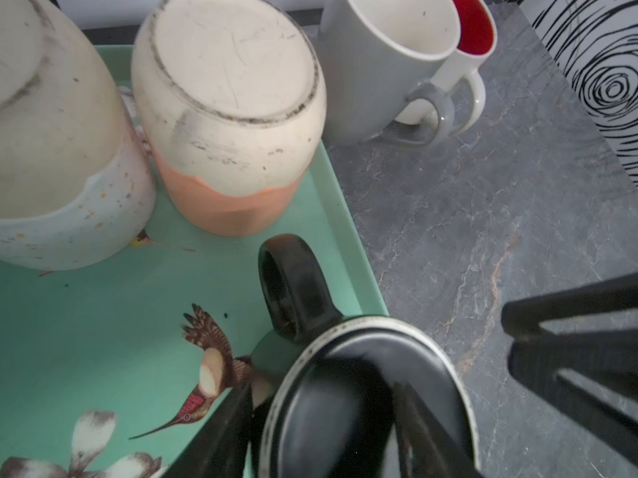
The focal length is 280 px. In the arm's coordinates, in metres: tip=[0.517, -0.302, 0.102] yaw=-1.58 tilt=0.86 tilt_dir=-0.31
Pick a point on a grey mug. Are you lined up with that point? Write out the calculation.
Grey mug: at (383, 59)
Going straight down, the gripper lands at: (323, 391)
Offset right in the picture ≈ 0.033 m
Offset up in the picture ≈ 0.150 m
Picture right, in the arm's axes = (cos(yaw), sin(yaw)) = (cos(-1.58), sin(-1.58)) = (-0.009, -1.000)
Picture up, in the arm's axes = (-sin(yaw), cos(yaw)) = (1.000, -0.009)
Move = offset right · picture right + offset up · picture up = 0.033 · (-0.009, -1.000) + 0.150 · (1.000, -0.009) = (0.150, -0.034) m
New position = tip + move = (0.517, -0.302) + (0.150, -0.034) = (0.667, -0.336) m
Distance to move = √(0.150² + (-0.034)²) = 0.154 m
Lined up (within 0.02 m)? 0.154 ≥ 0.02, so no
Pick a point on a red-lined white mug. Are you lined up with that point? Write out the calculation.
Red-lined white mug: at (473, 25)
Going straight down, the gripper lands at: (323, 391)
Offset right in the picture ≈ 0.141 m
Offset up in the picture ≈ 0.252 m
Picture right, in the arm's axes = (cos(yaw), sin(yaw)) = (cos(-1.58), sin(-1.58)) = (-0.009, -1.000)
Picture up, in the arm's axes = (-sin(yaw), cos(yaw)) = (1.000, -0.009)
Move = offset right · picture right + offset up · picture up = 0.141 · (-0.009, -1.000) + 0.252 · (1.000, -0.009) = (0.251, -0.143) m
New position = tip + move = (0.517, -0.302) + (0.251, -0.143) = (0.768, -0.445) m
Distance to move = √(0.251² + (-0.143)²) = 0.289 m
Lined up (within 0.02 m)? 0.289 ≥ 0.02, so no
